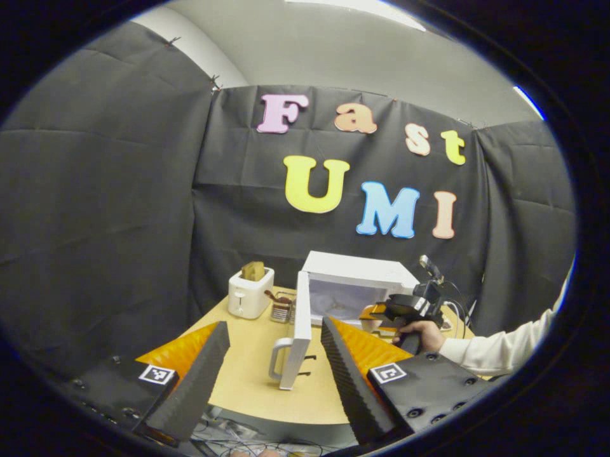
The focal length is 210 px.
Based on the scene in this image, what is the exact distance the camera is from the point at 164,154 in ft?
2.45

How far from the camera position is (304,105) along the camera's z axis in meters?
1.10

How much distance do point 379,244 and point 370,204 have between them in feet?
0.89

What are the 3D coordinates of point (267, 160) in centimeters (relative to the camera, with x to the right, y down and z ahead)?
(-20.3, -44.8, 109.1)

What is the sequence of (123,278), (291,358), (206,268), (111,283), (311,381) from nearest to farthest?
1. (291,358)
2. (311,381)
3. (111,283)
4. (123,278)
5. (206,268)

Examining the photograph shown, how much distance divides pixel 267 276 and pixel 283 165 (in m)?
0.70

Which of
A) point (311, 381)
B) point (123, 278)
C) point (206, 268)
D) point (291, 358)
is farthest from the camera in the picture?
point (206, 268)

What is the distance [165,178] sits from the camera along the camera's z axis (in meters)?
0.78

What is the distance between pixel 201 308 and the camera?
108.8 centimetres

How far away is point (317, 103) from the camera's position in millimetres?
1100

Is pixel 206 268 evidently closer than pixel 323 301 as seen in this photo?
No

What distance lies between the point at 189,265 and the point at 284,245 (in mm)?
589

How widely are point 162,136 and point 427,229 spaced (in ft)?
5.31

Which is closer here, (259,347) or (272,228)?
(259,347)

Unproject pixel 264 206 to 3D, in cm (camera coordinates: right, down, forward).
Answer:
(-22.5, -13.9, 109.9)

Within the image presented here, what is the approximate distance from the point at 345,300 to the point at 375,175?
80.2 cm

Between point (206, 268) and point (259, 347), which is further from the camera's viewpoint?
point (206, 268)

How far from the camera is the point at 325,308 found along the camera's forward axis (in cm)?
81.7

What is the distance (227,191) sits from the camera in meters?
1.07

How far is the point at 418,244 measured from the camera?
115.0 cm

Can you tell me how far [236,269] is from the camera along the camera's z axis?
1.12m

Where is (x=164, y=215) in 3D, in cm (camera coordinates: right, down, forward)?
(-66.8, -7.6, 79.9)

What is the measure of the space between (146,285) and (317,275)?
2.533 feet
